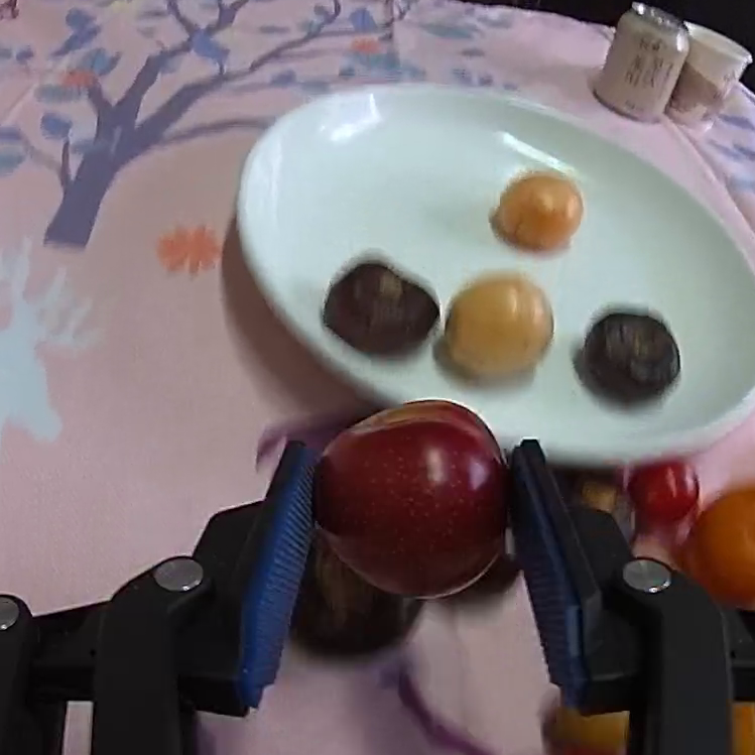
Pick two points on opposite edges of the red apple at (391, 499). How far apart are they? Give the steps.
True span ~ 3.5 cm
Opposite edges: (316, 499), (507, 499)
Span in the image = 507 - 316 = 191 px
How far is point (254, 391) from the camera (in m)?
0.220
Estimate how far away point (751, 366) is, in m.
0.240
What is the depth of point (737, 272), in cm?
29.3
